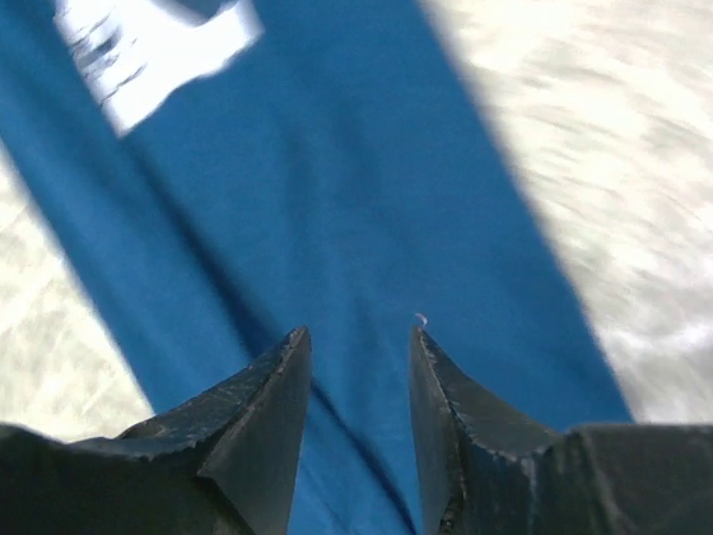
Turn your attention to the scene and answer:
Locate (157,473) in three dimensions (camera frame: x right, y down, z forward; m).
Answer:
(-0.020, 0.020, 0.050)

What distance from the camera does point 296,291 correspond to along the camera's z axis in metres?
0.26

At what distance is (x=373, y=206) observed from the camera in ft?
0.78

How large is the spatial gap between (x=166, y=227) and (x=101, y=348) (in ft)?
0.31

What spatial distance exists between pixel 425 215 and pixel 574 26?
98 millimetres

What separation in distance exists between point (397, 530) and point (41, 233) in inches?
10.59

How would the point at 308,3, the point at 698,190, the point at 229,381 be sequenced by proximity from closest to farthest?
the point at 229,381
the point at 698,190
the point at 308,3

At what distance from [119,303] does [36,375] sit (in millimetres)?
94

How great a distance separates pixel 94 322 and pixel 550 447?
0.32 m

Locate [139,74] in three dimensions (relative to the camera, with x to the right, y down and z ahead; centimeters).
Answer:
(-11.2, -10.0, 26.3)

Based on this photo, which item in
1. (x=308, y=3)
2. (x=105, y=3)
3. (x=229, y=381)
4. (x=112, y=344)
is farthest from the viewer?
(x=112, y=344)

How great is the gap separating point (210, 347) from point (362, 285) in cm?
9.5

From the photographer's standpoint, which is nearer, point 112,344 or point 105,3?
point 105,3

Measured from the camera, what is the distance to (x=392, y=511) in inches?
10.29

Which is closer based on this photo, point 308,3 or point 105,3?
point 308,3

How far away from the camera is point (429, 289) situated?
23.6 centimetres

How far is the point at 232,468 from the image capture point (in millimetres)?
74

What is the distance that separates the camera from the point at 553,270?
21.9cm

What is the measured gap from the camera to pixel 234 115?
0.25 meters

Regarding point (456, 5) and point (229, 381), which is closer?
point (229, 381)

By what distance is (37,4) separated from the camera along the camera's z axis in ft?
0.90

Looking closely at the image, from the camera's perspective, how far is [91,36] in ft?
0.88

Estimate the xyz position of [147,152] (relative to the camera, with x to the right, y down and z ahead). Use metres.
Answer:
(-0.111, -0.061, 0.270)
